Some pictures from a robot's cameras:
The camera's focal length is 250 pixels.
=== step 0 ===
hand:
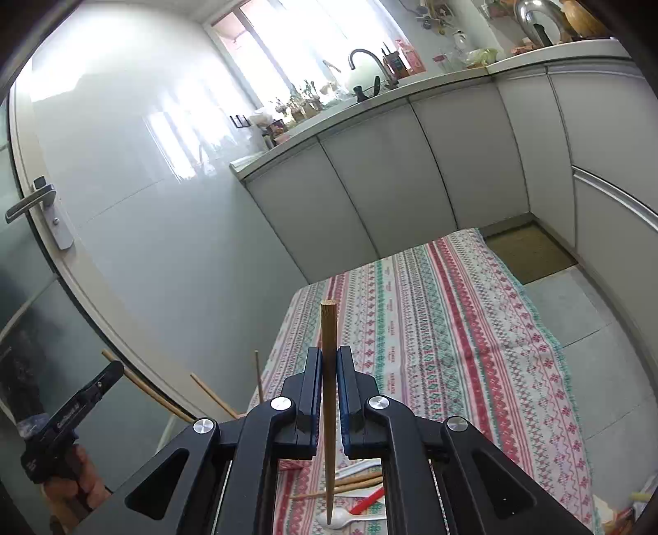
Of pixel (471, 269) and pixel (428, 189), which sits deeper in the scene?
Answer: Pixel (428, 189)
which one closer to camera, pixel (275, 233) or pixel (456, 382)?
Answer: Pixel (456, 382)
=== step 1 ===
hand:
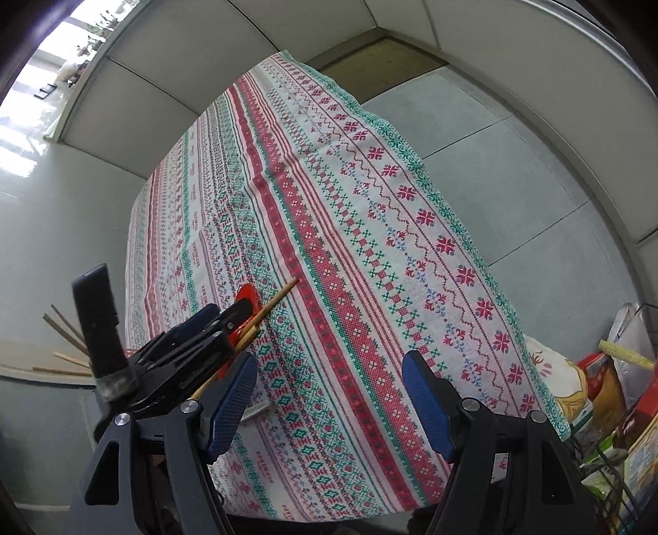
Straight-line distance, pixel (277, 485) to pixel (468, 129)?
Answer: About 31.2 in
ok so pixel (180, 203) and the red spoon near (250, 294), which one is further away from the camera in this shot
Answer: Pixel (180, 203)
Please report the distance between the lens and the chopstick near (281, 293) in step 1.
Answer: About 9.5 in
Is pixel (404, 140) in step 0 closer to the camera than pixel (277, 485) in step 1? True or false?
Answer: False
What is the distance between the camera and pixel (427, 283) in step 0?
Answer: About 22.1 in
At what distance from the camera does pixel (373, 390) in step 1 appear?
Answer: About 7.5 in
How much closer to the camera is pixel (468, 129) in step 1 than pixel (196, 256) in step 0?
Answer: 10.1 in
